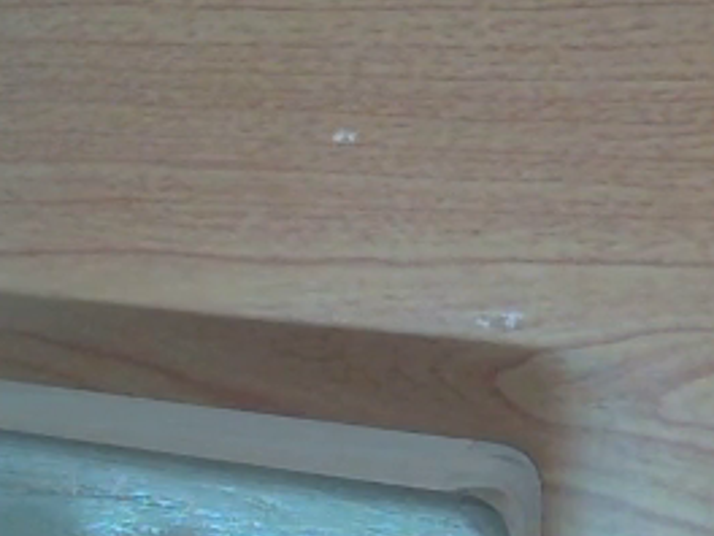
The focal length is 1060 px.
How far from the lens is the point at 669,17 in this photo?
14.9 cm

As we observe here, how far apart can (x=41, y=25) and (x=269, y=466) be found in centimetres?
8.6

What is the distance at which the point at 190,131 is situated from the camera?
18.1cm

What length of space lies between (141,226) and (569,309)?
0.075m

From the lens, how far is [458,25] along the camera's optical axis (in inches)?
6.33

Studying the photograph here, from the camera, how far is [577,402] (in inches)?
6.52

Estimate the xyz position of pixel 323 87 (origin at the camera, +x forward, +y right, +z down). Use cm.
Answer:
(17.1, -0.5, -2.9)

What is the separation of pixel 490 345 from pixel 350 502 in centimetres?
3.4

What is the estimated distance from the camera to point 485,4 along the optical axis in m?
0.159

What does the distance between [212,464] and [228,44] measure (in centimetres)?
6.7

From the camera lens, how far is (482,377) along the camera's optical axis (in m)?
0.170

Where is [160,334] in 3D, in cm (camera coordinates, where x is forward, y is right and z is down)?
(19.1, -3.4, 1.1)

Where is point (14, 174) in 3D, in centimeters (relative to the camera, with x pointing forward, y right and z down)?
(19.5, -6.1, -1.7)

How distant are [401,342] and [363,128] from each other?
0.035 metres

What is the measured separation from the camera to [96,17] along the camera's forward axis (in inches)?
7.21

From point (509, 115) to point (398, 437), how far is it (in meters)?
0.056

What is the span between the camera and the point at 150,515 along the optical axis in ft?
0.551

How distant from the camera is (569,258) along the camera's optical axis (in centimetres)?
16.1
